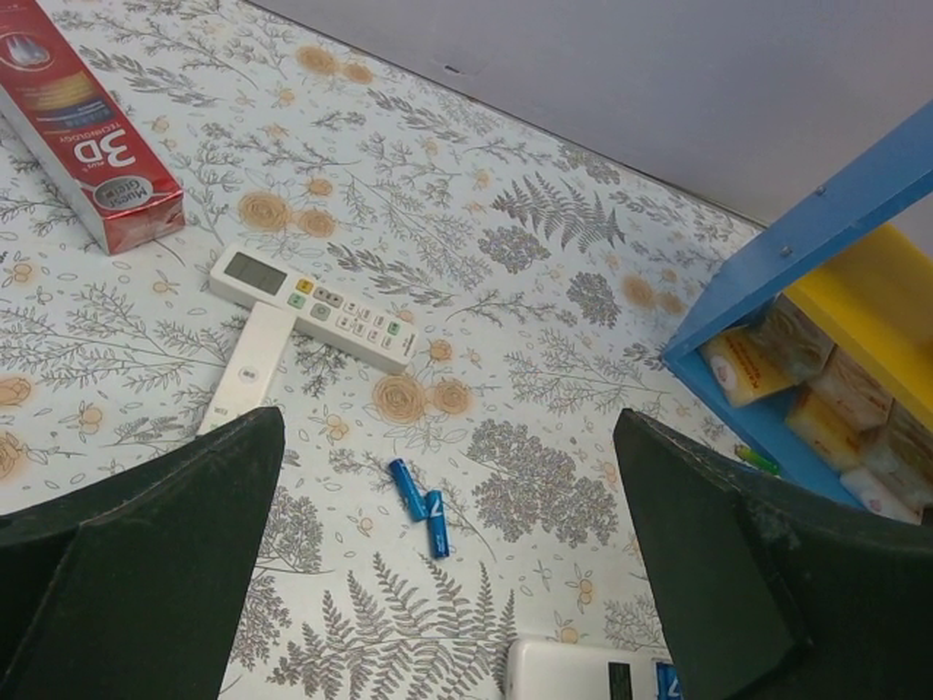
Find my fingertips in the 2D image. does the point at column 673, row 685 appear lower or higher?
In the 2D image, the point at column 673, row 685 appears lower than the fingertips.
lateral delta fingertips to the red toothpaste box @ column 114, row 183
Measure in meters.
Close to 0.220 m to the left.
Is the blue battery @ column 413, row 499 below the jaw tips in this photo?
Yes.
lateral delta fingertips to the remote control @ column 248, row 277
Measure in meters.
Close to 0.141 m to the left.
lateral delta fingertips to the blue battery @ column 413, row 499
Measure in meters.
Close to 0.027 m to the left.
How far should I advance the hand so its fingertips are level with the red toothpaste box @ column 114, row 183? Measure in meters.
About 0.235 m along the axis.
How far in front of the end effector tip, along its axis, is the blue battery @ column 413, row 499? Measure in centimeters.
Something like 8.5 cm.
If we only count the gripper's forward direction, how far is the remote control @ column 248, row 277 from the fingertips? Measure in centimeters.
Looks like 20.8 cm.
